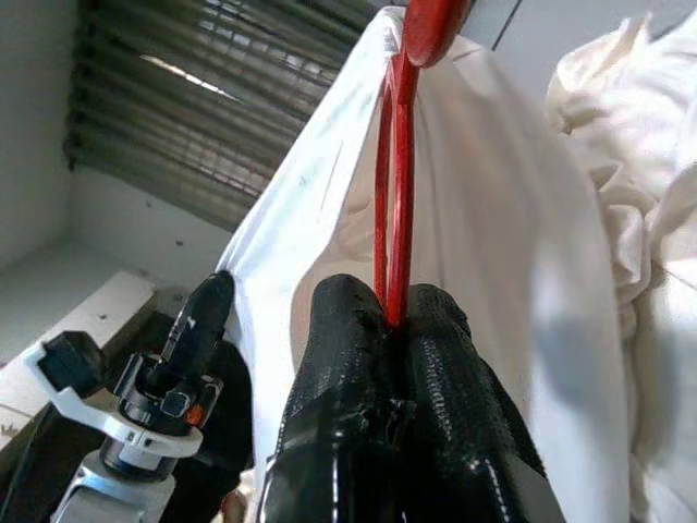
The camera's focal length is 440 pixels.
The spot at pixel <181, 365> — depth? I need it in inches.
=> 12.2
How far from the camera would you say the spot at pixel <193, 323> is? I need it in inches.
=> 12.1
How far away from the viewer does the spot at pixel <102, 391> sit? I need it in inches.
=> 12.1
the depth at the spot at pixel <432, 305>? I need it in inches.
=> 3.2
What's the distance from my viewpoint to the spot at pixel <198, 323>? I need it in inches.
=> 12.1
